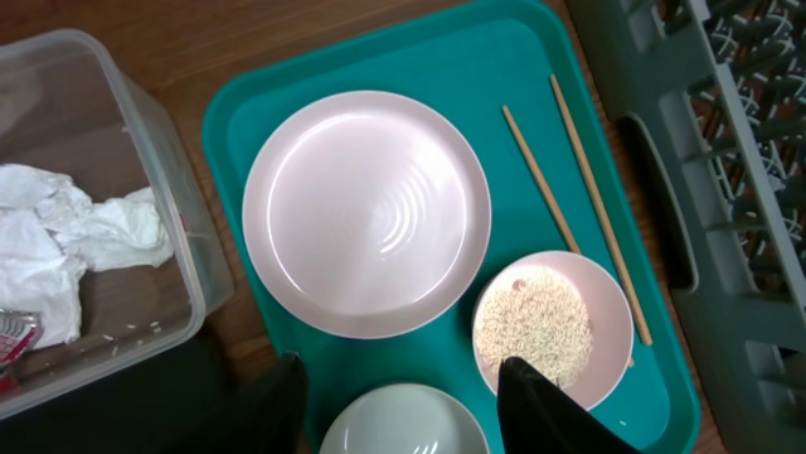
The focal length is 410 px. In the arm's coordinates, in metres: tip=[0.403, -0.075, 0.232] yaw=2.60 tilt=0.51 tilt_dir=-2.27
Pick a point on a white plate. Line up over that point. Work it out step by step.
White plate: at (368, 194)
Where the gripper would land: (376, 286)
Offset right in the image: about -0.007 m
Offset up in the image: about 0.073 m
Image right, in the arm's axes = (cos(yaw), sin(yaw)) = (cos(2.60), sin(2.60)) = (-0.857, 0.516)
Image up, in the arm's axes = (-sin(yaw), cos(yaw)) = (-0.516, -0.857)
Move = offset right * image right + offset up * image up = -0.007 * (-0.857, 0.516) + 0.073 * (-0.516, -0.857) = (-0.032, -0.066) m
Goal = tip + move = (0.403, -0.075) + (-0.032, -0.066) = (0.371, -0.141) m
Length of the move = sqrt((-0.032)^2 + (-0.066)^2) = 0.073 m
Lined up already (within 0.02 m)? 0.073 >= 0.02, so no
